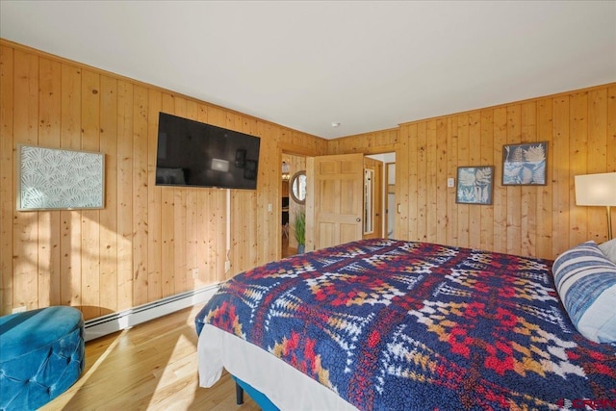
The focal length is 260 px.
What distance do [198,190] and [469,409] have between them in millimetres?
3019

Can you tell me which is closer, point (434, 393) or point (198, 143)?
point (434, 393)

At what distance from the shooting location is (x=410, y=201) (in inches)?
149

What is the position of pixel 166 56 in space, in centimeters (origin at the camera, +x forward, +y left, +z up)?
(206, 112, 118)

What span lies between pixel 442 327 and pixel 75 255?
278cm

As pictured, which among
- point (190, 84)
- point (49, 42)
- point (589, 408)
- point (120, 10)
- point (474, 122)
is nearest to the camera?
point (589, 408)

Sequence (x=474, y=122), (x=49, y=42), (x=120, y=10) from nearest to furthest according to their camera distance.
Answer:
(x=120, y=10), (x=49, y=42), (x=474, y=122)

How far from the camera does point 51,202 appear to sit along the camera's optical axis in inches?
81.4

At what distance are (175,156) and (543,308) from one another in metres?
2.98

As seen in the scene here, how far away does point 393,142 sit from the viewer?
4113mm

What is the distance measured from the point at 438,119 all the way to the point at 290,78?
2.22 meters

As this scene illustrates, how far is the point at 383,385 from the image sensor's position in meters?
0.81

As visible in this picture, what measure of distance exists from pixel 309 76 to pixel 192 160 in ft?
4.93

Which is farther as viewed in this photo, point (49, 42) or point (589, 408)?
point (49, 42)

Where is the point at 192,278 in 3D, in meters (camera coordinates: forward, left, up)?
(3.00, 1.34, -0.85)

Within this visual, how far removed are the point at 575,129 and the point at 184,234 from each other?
14.1 feet

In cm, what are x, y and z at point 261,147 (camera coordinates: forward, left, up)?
(375, 68, 84)

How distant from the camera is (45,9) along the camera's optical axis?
1552mm

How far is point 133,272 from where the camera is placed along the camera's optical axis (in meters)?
2.54

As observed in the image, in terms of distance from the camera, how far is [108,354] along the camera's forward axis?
208cm

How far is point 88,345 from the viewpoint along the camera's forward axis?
221 cm

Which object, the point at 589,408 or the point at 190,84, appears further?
the point at 190,84

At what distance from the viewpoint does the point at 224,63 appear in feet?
7.07
